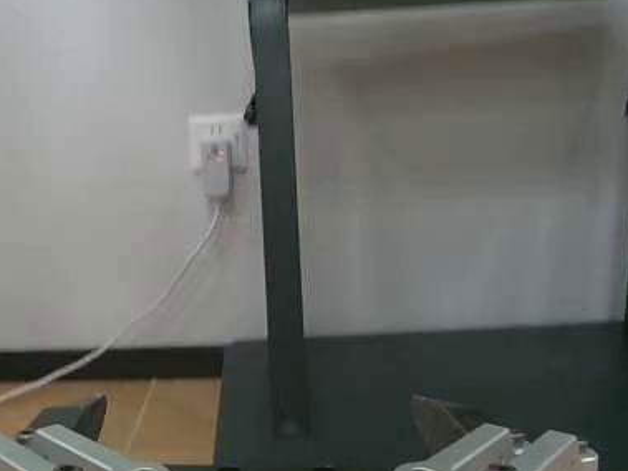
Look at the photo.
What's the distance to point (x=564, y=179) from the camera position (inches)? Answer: 41 inches
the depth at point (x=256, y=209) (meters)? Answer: 1.02 meters
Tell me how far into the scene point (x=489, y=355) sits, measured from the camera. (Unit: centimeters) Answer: 95 centimeters
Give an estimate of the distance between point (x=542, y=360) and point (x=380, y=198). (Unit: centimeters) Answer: 33 centimeters
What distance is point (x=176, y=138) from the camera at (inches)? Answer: 40 inches
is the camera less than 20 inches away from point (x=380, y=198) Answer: no
